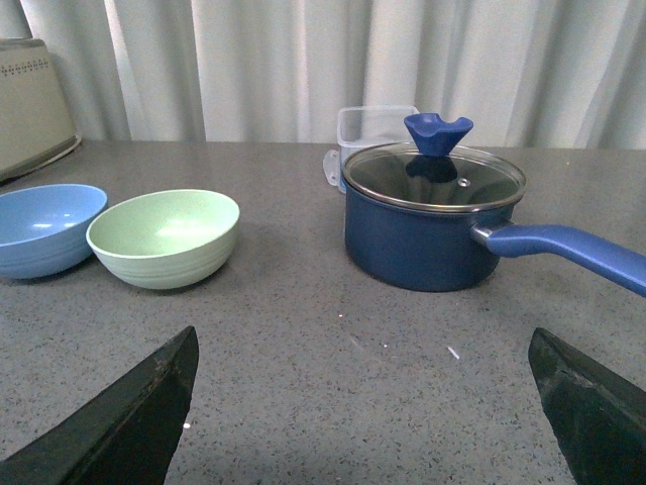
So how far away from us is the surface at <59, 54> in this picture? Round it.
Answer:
about 70 cm
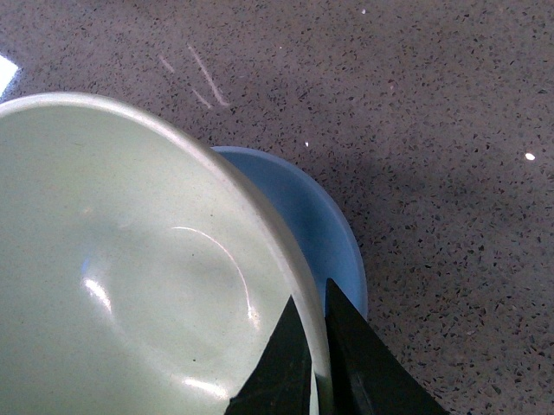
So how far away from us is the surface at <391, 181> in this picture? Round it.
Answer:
about 19 cm
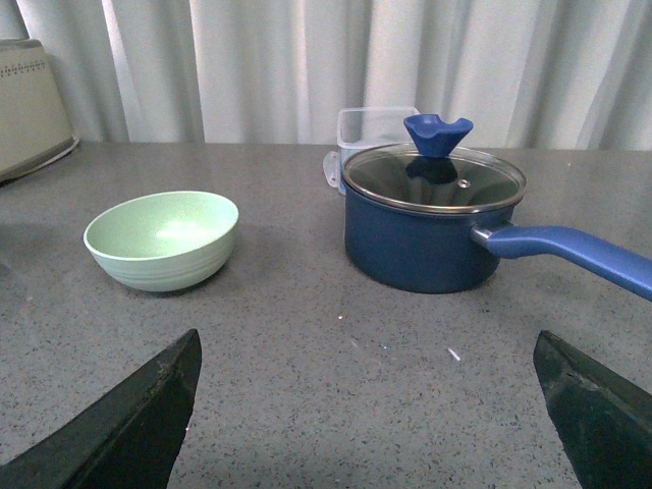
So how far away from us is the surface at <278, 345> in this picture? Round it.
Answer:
about 31 cm
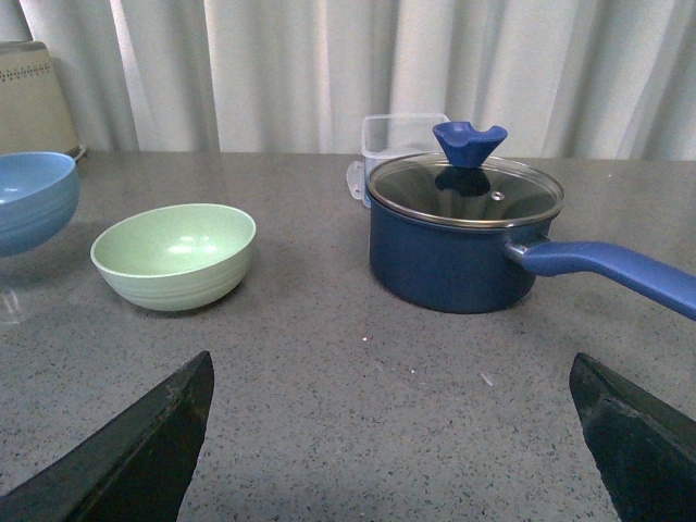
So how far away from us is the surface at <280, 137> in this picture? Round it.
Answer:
about 77 cm
